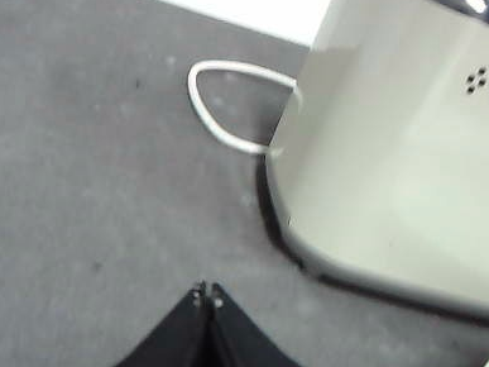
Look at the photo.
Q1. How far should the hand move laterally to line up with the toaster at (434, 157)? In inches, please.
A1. 4.6 in right.

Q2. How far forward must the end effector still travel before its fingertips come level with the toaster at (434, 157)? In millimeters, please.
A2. 168 mm.

